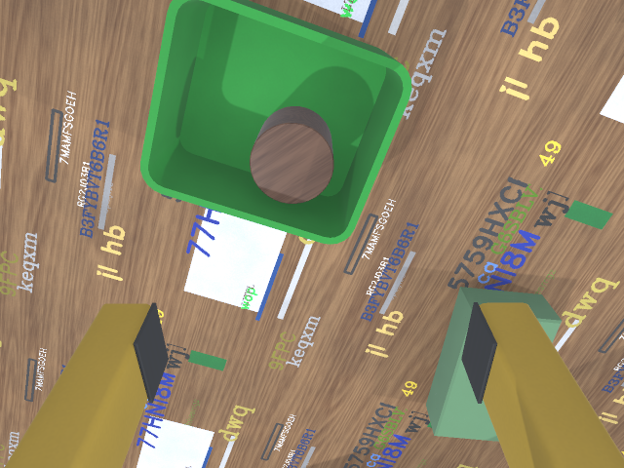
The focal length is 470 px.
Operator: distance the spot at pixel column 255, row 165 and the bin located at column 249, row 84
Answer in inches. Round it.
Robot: 2 in
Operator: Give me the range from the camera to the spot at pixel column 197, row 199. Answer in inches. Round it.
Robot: 8 in
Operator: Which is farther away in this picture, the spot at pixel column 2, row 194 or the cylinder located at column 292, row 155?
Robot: the spot at pixel column 2, row 194
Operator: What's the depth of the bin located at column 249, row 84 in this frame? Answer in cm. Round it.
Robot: 24 cm
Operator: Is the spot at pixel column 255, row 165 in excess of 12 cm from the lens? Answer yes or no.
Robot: yes
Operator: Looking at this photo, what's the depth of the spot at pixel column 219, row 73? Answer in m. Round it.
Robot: 0.24 m
